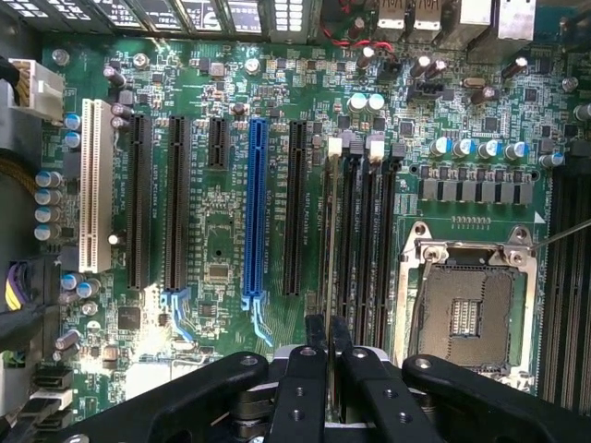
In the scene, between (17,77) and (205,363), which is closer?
(17,77)

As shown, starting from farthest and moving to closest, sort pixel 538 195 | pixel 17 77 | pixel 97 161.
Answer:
pixel 538 195, pixel 97 161, pixel 17 77

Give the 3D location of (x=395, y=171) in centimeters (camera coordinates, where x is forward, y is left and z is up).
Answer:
(18.3, -5.1, 2.8)

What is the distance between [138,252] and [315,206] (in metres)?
0.09

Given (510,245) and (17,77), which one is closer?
(17,77)

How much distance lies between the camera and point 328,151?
0.18m

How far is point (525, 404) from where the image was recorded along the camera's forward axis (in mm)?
82

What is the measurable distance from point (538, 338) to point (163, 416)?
8.03 inches

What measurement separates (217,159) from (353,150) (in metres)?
0.07

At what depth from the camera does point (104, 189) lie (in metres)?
0.18

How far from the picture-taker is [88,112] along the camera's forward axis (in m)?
0.17

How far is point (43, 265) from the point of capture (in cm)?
17.7

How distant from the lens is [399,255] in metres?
0.19

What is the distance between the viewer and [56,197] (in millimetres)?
186

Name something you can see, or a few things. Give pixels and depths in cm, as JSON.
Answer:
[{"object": "CPU socket", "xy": [466, 315], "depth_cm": 19.6}]

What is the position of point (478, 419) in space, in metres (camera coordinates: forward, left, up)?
(0.088, -0.045, -0.047)

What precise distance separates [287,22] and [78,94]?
113 mm

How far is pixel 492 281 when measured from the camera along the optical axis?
19.5 cm
